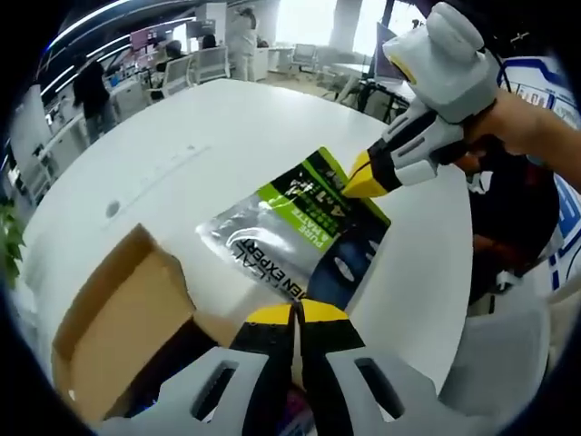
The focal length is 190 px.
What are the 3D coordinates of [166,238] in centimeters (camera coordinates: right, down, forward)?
(-18.4, 3.1, 22.3)

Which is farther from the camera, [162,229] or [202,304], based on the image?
[162,229]

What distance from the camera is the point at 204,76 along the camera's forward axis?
192.9 centimetres

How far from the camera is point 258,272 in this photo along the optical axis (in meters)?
0.125

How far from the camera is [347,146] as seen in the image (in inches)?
15.58

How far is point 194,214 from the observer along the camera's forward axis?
252mm

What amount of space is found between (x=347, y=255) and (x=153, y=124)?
0.655 m

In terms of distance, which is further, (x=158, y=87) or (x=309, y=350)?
(x=158, y=87)

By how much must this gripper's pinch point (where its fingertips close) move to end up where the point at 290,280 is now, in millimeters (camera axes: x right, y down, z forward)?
(-2, -5, 8)

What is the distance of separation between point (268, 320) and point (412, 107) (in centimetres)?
20.6

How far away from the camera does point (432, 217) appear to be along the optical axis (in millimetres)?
295

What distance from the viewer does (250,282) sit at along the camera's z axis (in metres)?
0.205

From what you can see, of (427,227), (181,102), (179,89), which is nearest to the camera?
(427,227)

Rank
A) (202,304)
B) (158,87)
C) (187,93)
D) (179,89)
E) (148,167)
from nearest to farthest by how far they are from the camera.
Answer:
(202,304) → (148,167) → (187,93) → (158,87) → (179,89)

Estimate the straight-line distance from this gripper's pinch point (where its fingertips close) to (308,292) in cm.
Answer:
1.5

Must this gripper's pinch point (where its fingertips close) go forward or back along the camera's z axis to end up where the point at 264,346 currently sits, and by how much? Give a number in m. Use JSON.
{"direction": "back", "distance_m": 0.060}

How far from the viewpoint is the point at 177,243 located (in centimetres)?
22.1

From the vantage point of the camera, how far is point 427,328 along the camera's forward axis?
0.176 m

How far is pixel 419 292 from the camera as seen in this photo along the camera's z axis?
208mm

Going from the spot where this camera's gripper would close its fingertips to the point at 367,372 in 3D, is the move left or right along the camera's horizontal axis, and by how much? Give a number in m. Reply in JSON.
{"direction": "right", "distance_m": 0.026}

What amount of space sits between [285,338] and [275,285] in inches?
2.28

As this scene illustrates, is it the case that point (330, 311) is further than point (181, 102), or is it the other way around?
point (181, 102)

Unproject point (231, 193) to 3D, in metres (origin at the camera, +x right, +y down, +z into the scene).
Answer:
(-0.102, -0.034, 0.281)

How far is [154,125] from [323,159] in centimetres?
57.4

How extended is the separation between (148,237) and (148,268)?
0.138ft

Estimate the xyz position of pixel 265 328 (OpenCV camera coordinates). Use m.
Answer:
(-0.015, 0.052, 0.077)

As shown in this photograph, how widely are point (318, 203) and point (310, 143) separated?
25.1 centimetres
